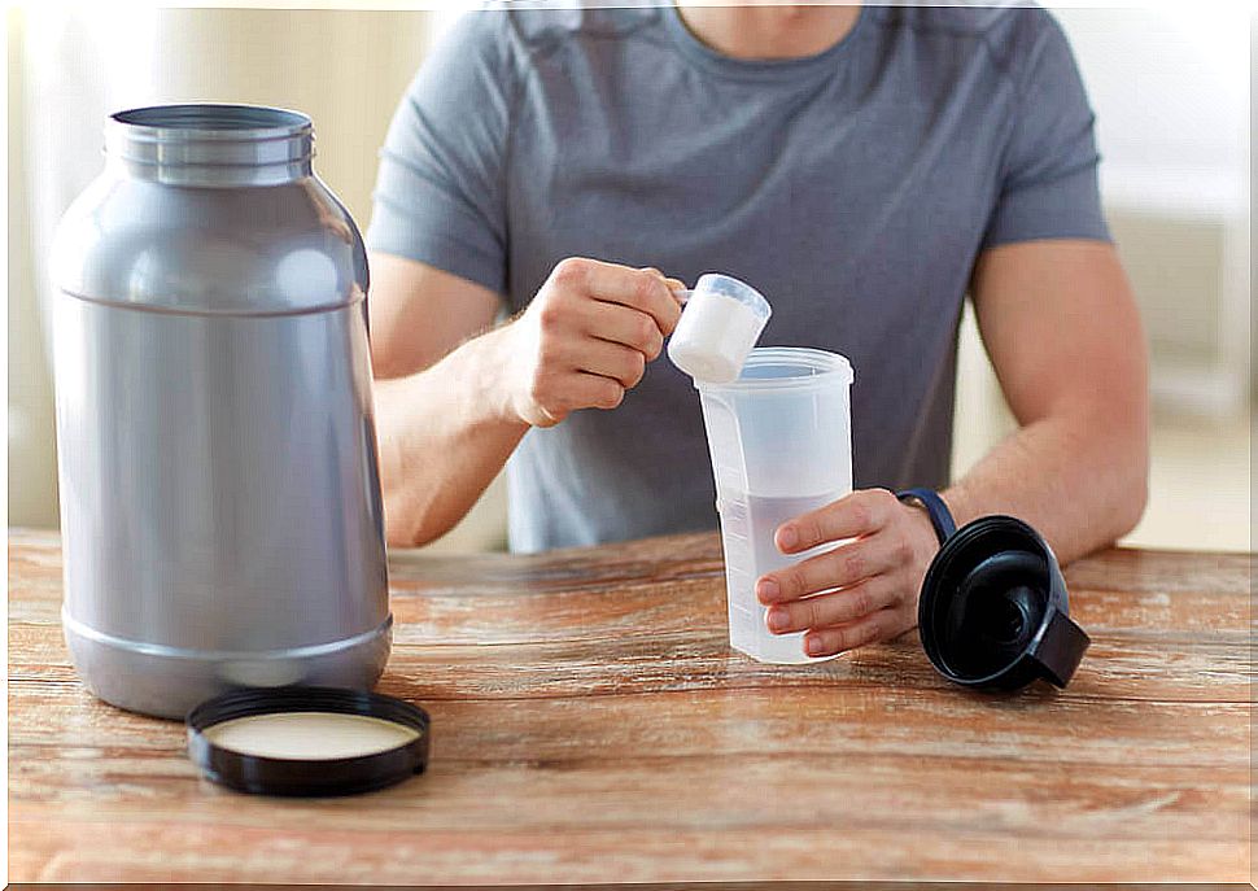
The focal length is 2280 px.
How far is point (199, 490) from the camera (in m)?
1.098
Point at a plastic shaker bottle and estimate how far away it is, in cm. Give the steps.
Location: (774, 472)
Edge pixels: (751, 656), (790, 348)
Size in the image = sqrt((790 - 751)**2 + (656 - 348)**2) = 310 px
True size ~ 16.8 cm
Depth = focal length * true size / size in the image = 2280 * 16.8 / 310 = 123.6 cm
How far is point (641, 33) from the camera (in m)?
1.682
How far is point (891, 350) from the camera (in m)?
1.724
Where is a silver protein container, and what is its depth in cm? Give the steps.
Location: (214, 416)
Edge pixels: (204, 105), (230, 686)
Size in the image = sqrt((230 - 204)**2 + (686 - 105)**2) = 582 px
True size ~ 28.2 cm
Depth = focal length * true size / size in the image = 2280 * 28.2 / 582 = 110.5 cm
